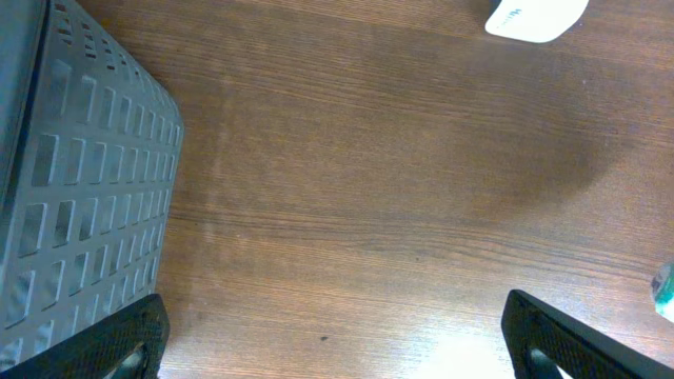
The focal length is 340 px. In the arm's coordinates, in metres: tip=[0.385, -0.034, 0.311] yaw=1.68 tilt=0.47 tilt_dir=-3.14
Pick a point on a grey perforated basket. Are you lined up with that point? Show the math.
Grey perforated basket: at (99, 125)
Where the gripper would land: (324, 220)
Gap right in the picture ≈ -0.147 m
Gap up in the picture ≈ 0.074 m
Picture right, in the arm's axes = (cos(yaw), sin(yaw)) = (cos(1.68), sin(1.68)) = (-0.109, 0.994)
Picture up, in the arm's axes = (-sin(yaw), cos(yaw)) = (-0.994, -0.109)
Move = gap right * picture right + gap up * picture up = -0.147 * (-0.109, 0.994) + 0.074 * (-0.994, -0.109) = (-0.058, -0.154) m
Target = tip + move = (0.385, -0.034) + (-0.058, -0.154) = (0.327, -0.188) m
Length of the move = sqrt((-0.058)^2 + (-0.154)^2) = 0.165 m
Lined up (within 0.02 m)? 0.165 >= 0.02, so no
